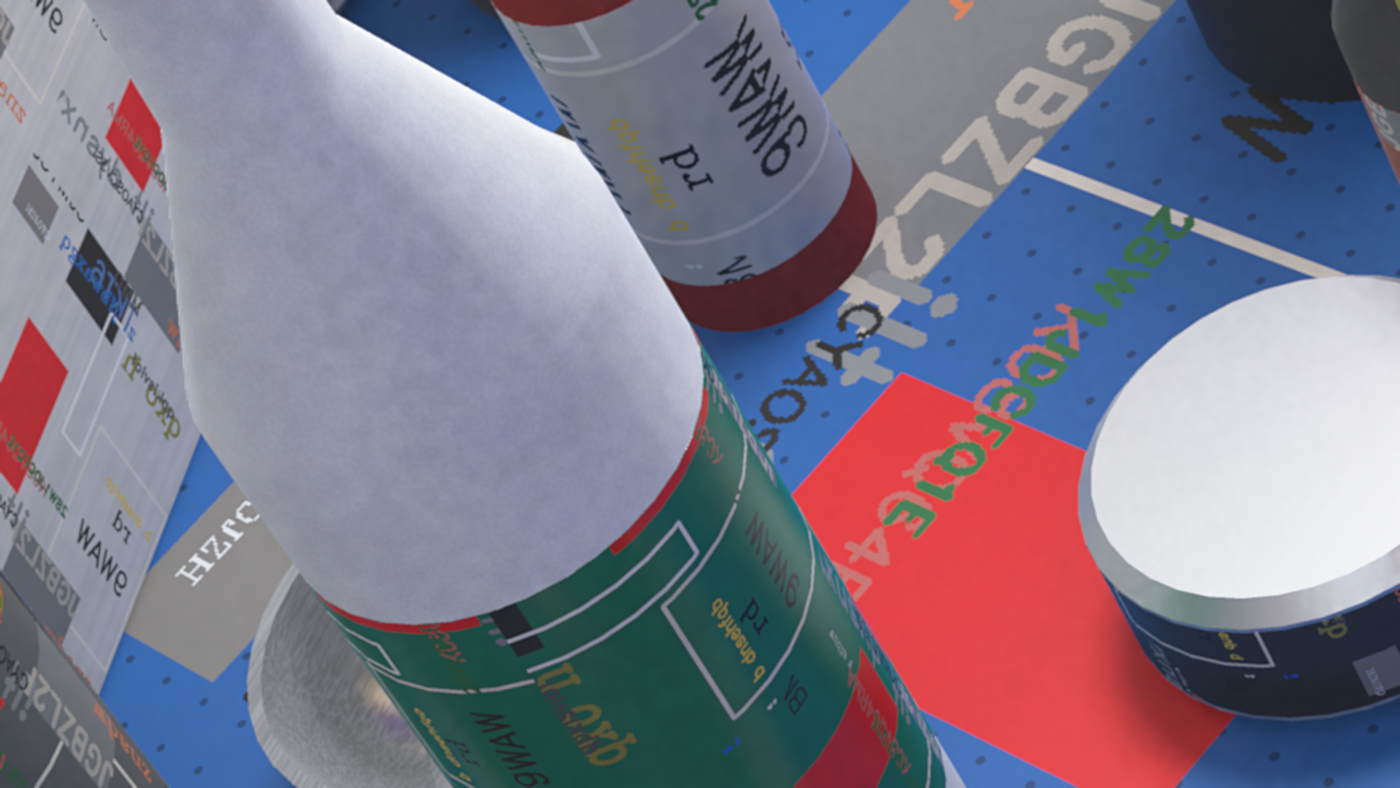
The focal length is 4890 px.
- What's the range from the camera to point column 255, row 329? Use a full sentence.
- Relative to the camera, point column 255, row 329 sits at a depth of 29.6 inches.
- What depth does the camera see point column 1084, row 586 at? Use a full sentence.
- Measured from the camera, point column 1084, row 586 is 37.1 inches away.
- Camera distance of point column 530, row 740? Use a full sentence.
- From the viewpoint of this photo, point column 530, row 740 is 31.5 inches away.
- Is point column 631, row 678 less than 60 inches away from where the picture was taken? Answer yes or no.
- yes
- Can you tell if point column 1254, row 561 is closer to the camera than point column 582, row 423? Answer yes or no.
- no
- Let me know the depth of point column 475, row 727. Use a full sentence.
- Seen from the camera, point column 475, row 727 lies at a depth of 31.6 inches.
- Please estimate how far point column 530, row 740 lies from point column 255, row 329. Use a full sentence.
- The distance of point column 530, row 740 from point column 255, row 329 is about 3.6 inches.
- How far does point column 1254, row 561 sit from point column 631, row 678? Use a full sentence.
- distance from point column 631, row 678 to point column 1254, row 561 is roughly 5.5 inches
